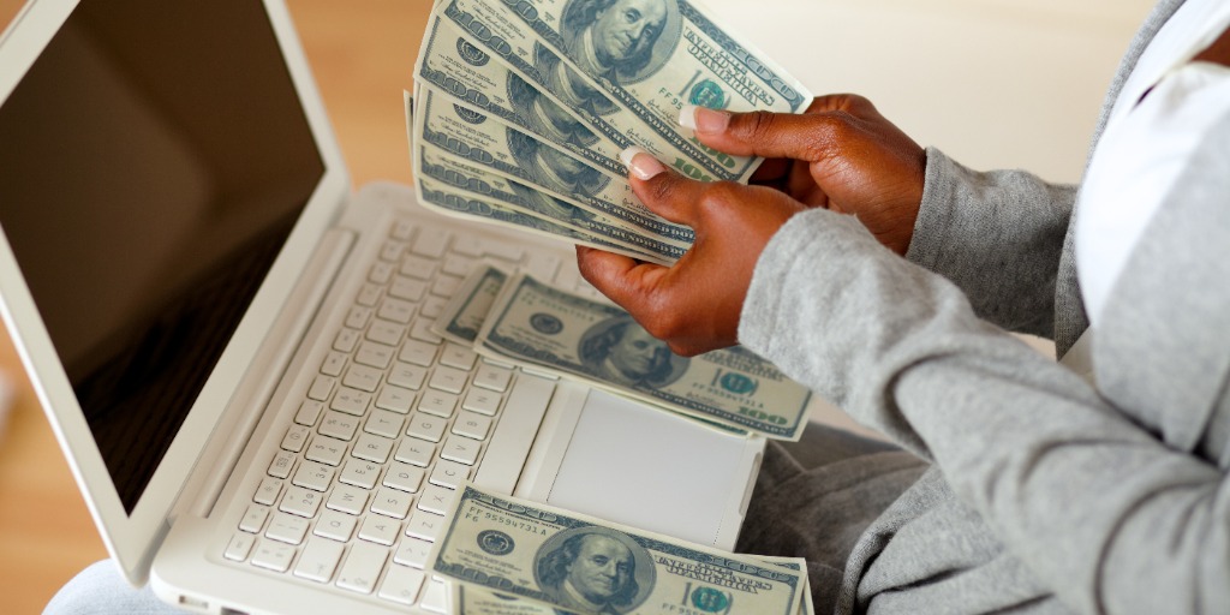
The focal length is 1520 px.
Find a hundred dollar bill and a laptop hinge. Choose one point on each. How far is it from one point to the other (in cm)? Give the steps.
Hundred dollar bill: at (639, 360), depth ≈ 72.7 cm
Laptop hinge: at (264, 378), depth ≈ 69.6 cm
Gap across the image ≈ 17.2 cm
Depth gap = 72.7 − 69.6 = 3.1 cm
Total distance = √(gap across the image² + depth gap²) = √(17.2² + 3.1²) = 17.5 cm
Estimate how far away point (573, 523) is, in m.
0.652
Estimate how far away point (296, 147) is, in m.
0.744
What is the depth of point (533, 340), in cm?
72.7
